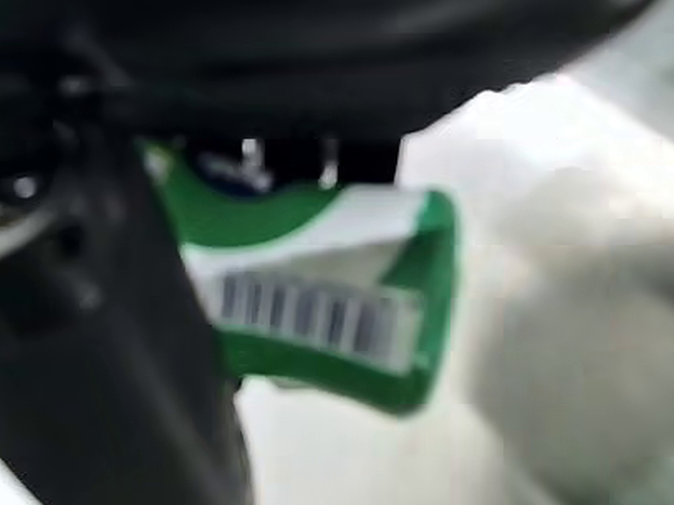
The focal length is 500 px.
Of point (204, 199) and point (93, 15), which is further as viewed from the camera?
point (204, 199)

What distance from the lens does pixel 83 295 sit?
52mm

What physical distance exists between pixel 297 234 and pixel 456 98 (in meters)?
0.038

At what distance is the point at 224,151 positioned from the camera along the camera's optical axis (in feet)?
0.291

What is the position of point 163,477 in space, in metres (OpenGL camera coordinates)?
(-0.023, -0.030, -0.066)

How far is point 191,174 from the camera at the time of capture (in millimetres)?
91

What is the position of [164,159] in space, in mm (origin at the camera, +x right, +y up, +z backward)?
(-31, 17, -88)

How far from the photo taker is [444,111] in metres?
0.067

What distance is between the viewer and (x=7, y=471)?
0.059 meters

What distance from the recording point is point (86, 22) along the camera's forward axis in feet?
0.148

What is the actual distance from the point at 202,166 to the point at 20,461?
5.4 cm

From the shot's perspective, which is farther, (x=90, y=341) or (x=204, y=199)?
(x=204, y=199)

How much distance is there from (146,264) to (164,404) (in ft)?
0.061

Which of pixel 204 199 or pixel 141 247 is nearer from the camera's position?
pixel 141 247

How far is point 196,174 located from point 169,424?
0.046m

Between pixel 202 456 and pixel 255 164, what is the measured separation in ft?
0.161

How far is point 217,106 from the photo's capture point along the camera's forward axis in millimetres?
58

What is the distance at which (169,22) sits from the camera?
0.154 feet

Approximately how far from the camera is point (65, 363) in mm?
55

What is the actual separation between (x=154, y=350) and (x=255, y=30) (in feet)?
0.126

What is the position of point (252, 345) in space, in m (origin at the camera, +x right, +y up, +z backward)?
(-0.016, -0.017, -0.092)
